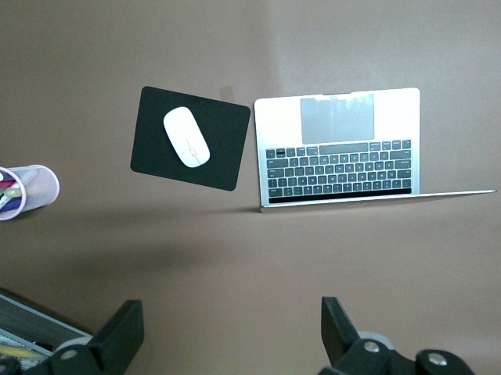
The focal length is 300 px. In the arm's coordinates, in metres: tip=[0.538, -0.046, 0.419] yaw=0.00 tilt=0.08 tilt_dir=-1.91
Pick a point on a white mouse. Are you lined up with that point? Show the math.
White mouse: pixel (183, 132)
Going straight down, the gripper lands at: (253, 187)
Error right in the image ≈ -0.124 m
Error up in the image ≈ 0.107 m
Image right, in the arm's axes = (cos(yaw), sin(yaw)) = (cos(0.00), sin(0.00)) = (1.000, 0.000)
Image up, in the arm's axes = (-sin(yaw), cos(yaw)) = (0.000, 1.000)
Move = error right × image right + error up × image up = -0.124 × (1.000, 0.000) + 0.107 × (0.000, 1.000) = (-0.124, 0.107) m
Target = tip + move = (0.538, -0.046) + (-0.124, 0.107) = (0.414, 0.061) m
Distance to move = √((-0.124)² + 0.107²) = 0.164 m
Lined up (within 0.02 m)? 0.164 ≥ 0.02, so no
